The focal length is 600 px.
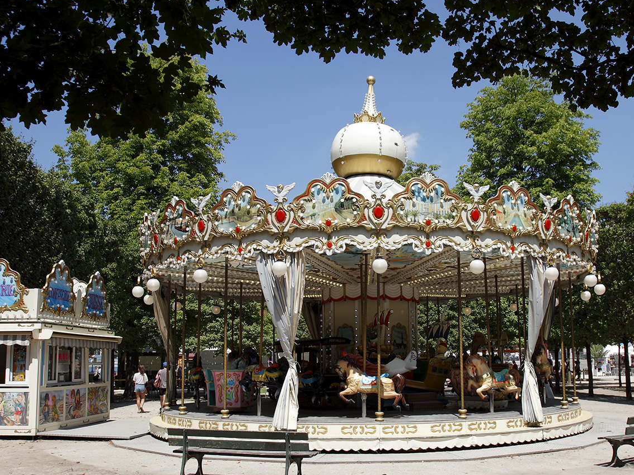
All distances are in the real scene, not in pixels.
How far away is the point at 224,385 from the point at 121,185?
49.1 ft

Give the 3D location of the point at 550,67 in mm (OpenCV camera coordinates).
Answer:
(2199, -1603, 5693)

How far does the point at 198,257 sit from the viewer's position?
12250 millimetres

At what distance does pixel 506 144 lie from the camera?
26347mm

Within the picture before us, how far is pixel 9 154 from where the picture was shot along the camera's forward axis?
1908cm

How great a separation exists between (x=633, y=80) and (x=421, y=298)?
18.5 m

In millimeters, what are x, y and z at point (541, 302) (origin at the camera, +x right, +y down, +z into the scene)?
(4536, 1317, 12040)

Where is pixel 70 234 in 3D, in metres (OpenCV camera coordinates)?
(-8.70, -0.10, 21.29)

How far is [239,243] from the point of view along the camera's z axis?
11855 mm

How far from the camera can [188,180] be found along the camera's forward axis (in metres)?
24.9

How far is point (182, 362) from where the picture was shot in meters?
13.4

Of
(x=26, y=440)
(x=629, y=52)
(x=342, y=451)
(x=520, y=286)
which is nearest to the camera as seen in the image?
(x=629, y=52)

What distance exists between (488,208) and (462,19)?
627 centimetres

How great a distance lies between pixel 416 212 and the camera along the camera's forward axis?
11375 millimetres

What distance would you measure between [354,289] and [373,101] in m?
5.01

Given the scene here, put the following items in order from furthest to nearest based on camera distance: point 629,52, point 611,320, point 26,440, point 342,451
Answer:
point 611,320
point 26,440
point 342,451
point 629,52

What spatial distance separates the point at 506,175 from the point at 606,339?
26.5 ft

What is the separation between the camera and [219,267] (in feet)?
48.1

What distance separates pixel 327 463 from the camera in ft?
33.1

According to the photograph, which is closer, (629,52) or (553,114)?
(629,52)

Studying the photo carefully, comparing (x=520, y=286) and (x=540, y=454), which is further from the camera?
(x=520, y=286)

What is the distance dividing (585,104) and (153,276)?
11.1 meters

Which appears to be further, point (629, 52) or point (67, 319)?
point (67, 319)
